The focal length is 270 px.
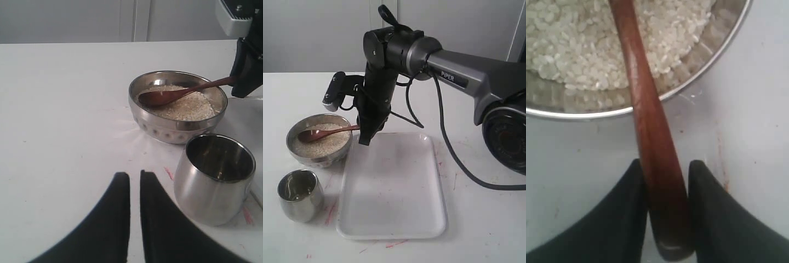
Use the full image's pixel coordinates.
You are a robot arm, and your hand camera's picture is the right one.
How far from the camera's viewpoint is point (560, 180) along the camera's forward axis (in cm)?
17.6

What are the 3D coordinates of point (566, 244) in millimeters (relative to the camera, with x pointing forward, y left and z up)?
(66, 21, -26)

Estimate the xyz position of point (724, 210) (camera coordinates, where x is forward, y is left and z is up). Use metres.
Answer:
(0.080, -0.020, -0.023)

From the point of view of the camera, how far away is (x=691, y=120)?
181 mm

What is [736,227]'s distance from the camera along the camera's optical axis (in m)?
0.072

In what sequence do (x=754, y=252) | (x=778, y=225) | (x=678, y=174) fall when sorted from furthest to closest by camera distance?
(x=778, y=225) > (x=678, y=174) > (x=754, y=252)

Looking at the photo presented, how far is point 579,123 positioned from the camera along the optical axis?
172 millimetres

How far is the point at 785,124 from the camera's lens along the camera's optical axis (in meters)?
0.193

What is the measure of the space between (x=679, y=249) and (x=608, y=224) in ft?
0.130

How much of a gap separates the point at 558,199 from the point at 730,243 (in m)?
0.139

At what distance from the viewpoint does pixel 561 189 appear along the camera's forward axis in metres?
0.177

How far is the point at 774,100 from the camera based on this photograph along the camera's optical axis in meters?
0.189

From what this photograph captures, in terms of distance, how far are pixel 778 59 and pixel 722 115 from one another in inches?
2.24

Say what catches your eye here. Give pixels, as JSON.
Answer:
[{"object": "spoon", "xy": [649, 131]}]

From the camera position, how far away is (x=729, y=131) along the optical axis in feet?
0.611

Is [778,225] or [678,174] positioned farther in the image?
[778,225]

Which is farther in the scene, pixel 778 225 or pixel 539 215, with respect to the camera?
pixel 778 225

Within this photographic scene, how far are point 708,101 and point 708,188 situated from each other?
98 mm
